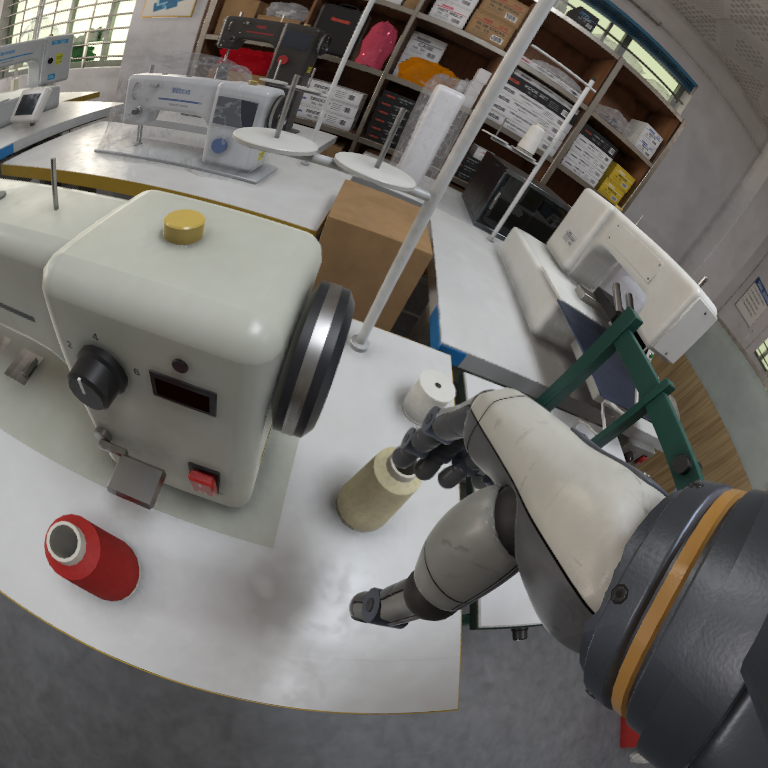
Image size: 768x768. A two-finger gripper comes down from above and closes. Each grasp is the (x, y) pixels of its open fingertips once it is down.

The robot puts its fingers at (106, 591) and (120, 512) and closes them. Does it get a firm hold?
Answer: No

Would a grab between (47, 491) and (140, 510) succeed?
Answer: No

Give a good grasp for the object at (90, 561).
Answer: [[68, 594], [99, 513]]

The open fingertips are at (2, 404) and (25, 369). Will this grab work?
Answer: No

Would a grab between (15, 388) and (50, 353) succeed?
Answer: Yes

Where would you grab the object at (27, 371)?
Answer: [[19, 385], [44, 354]]

